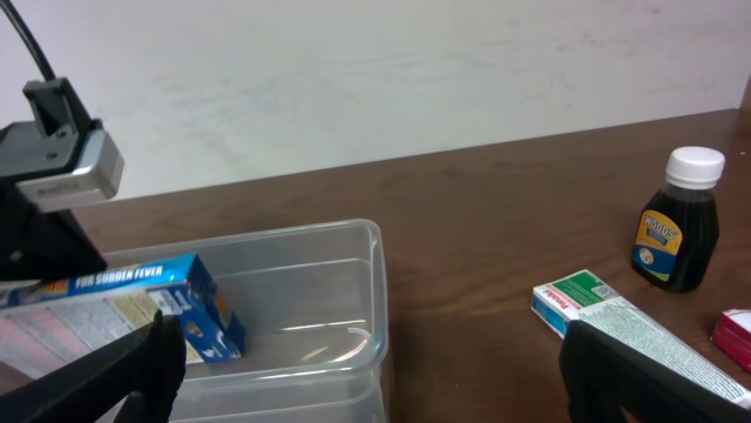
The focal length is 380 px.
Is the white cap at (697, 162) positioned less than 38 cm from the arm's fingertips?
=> yep
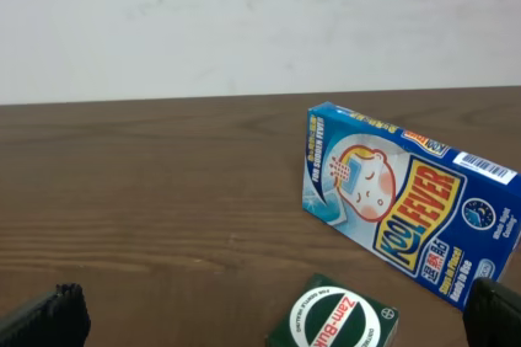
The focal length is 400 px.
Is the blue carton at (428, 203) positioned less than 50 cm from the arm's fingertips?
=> yep
